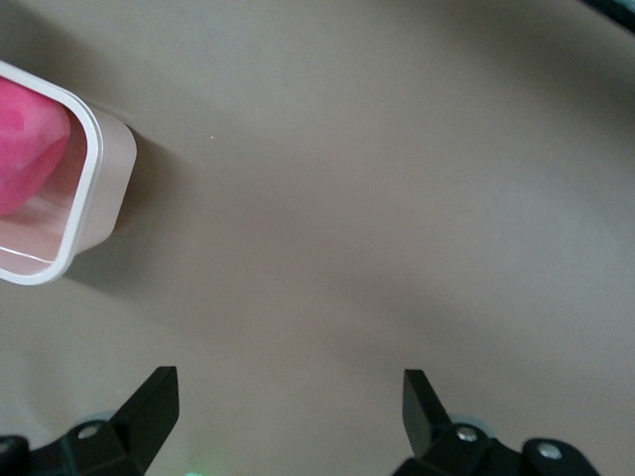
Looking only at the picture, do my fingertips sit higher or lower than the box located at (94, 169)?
lower

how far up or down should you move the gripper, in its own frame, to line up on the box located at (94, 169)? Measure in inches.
4.2 inches up

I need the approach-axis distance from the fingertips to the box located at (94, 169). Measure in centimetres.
26.4 centimetres

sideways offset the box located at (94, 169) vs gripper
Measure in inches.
9.1 inches to the left

